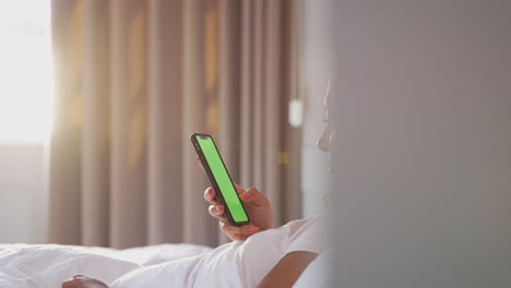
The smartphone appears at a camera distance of 129.7 cm.
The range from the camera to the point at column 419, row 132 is 60.8 cm.
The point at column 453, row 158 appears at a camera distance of 60.7 cm.
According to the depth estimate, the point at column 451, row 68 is 60.7 cm from the camera.
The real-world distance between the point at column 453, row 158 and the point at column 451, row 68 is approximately 6.0 cm.
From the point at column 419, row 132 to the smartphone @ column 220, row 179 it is 71.0 cm.
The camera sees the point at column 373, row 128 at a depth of 61.0 cm.
